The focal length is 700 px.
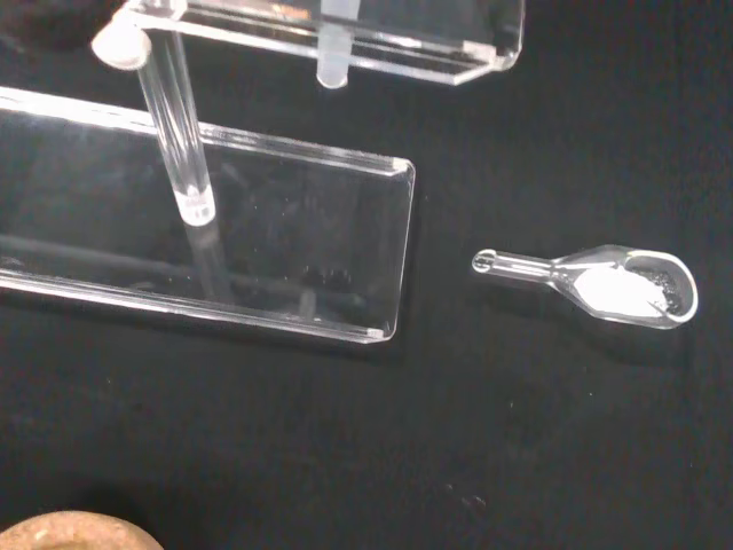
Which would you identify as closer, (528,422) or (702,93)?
(528,422)

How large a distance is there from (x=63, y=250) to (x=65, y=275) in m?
0.012

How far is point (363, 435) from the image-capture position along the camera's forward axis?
304 millimetres

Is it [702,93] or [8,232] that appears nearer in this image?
[8,232]

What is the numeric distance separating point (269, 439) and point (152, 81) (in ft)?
0.502

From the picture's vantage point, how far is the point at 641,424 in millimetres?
321

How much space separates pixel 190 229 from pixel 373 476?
0.140 meters

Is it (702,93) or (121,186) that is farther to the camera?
(702,93)

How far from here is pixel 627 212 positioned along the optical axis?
0.362 metres

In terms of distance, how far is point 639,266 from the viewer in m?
0.331

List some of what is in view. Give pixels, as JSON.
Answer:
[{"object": "glass scoop", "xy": [607, 285]}]

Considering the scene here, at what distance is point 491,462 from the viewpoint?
1.005 ft

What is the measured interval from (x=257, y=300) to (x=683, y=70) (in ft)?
0.902

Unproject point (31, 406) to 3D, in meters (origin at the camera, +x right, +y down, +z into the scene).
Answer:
(-0.140, 0.054, 0.292)

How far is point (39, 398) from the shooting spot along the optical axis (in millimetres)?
293

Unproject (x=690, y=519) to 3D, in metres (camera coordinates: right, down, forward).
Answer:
(0.140, 0.106, 0.308)

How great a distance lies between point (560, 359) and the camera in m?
0.328

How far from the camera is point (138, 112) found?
0.347 metres
